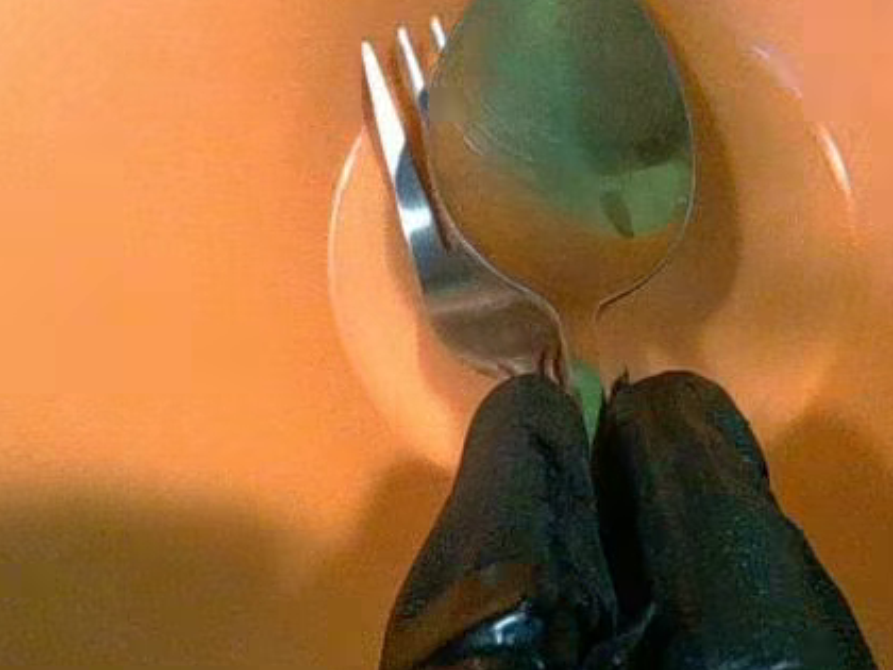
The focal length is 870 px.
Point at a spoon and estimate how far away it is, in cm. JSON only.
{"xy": [558, 141], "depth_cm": 11.8}
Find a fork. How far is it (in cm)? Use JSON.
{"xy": [485, 317], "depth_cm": 12.7}
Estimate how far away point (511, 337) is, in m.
0.13
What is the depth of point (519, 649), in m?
0.06
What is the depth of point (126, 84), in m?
0.12
